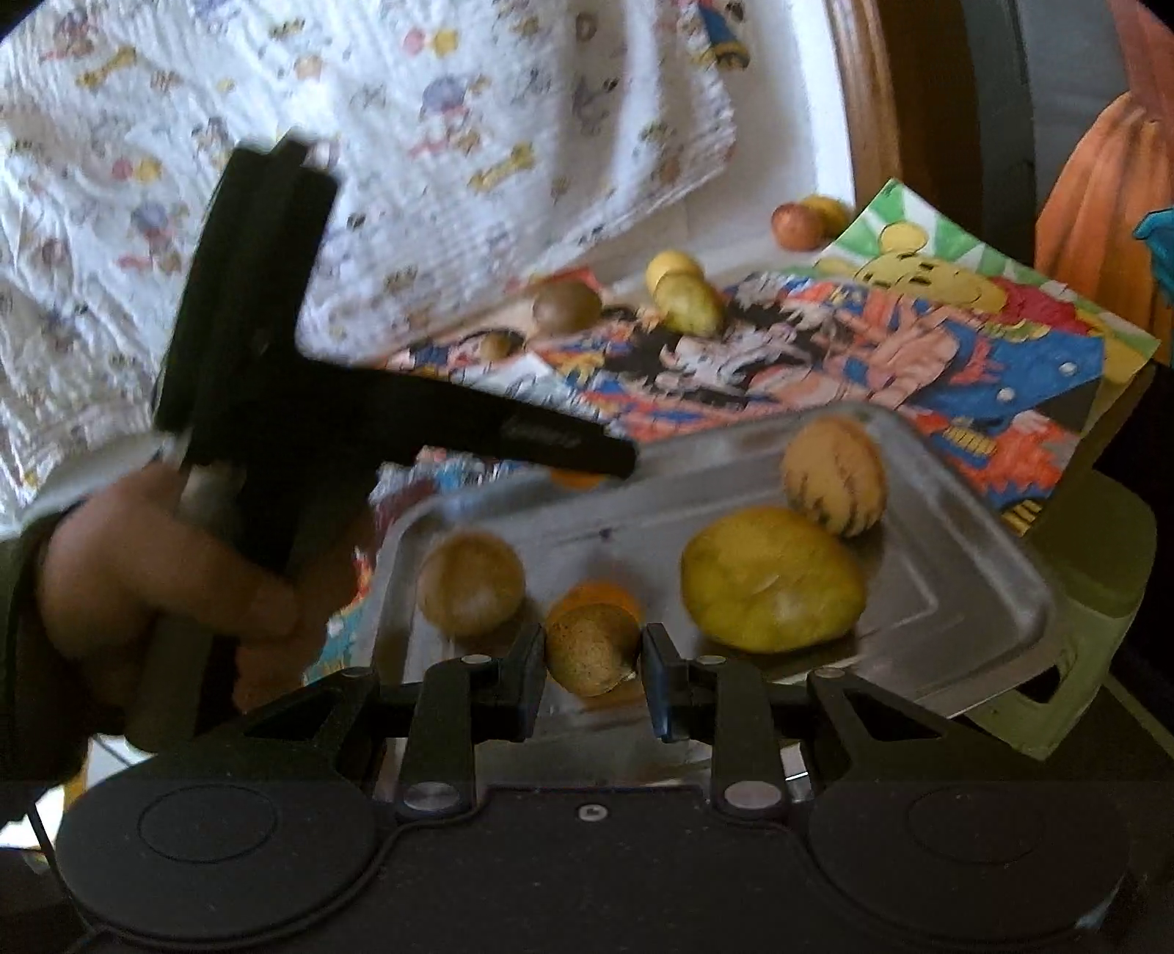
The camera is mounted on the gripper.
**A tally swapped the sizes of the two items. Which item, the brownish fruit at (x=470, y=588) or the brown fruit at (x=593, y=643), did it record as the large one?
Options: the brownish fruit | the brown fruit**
the brown fruit

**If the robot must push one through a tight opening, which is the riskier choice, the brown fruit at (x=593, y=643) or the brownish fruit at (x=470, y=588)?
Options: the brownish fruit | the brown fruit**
the brownish fruit

